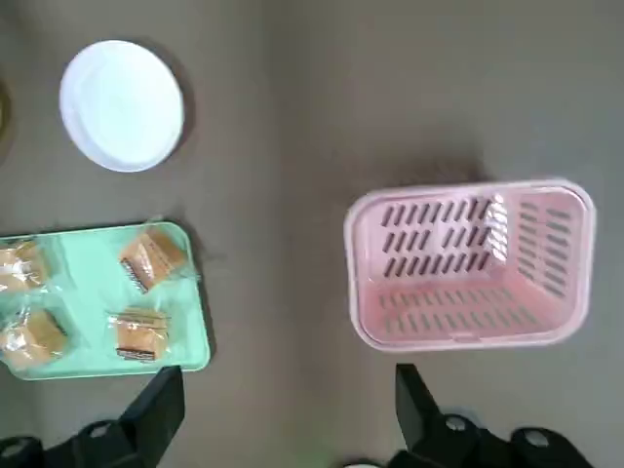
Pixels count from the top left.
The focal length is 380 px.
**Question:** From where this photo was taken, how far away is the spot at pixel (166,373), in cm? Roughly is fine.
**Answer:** 13

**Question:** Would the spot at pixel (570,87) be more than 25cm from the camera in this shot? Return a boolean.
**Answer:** true

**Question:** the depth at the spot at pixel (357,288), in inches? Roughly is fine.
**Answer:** 18

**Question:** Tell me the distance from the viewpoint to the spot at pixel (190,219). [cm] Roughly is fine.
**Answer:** 60

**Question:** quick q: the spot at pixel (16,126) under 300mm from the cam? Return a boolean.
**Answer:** false

